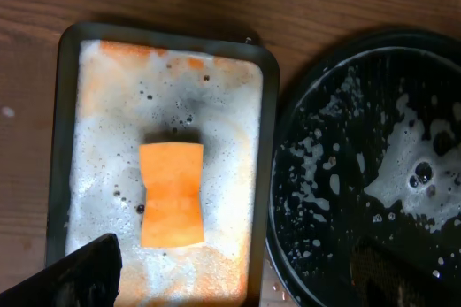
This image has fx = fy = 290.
1. remaining gripper advance to the rectangular foamy metal pan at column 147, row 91? (in cm)
19.6 cm.
2. Shift needed to aim at the rectangular foamy metal pan, excluding any forward motion? (in cm)
8.3 cm to the left, 0.1 cm up.
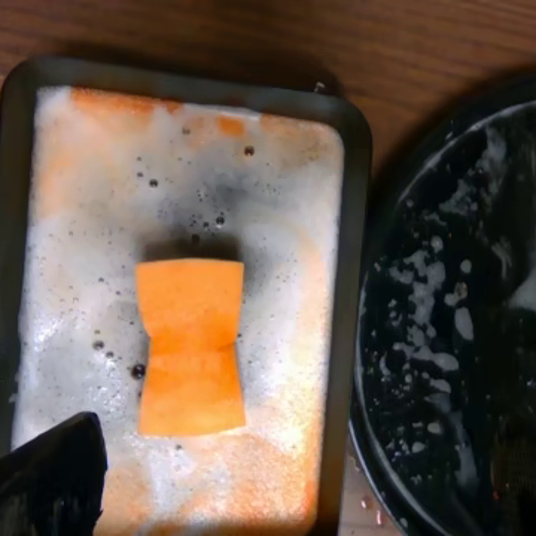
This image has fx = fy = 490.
3. remaining gripper advance to the rectangular foamy metal pan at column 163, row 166? (in cm)
20.0 cm.
4. Shift needed to aim at the rectangular foamy metal pan, excluding any forward motion? (in cm)
7.6 cm to the left, 0.4 cm up.
